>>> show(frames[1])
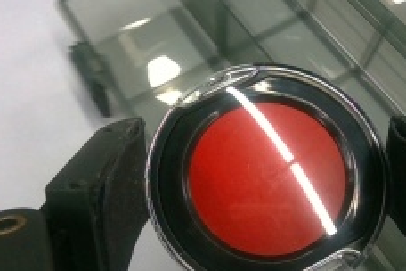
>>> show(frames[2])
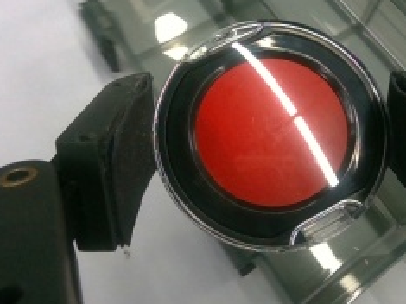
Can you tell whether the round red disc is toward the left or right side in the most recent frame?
right
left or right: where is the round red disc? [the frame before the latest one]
right
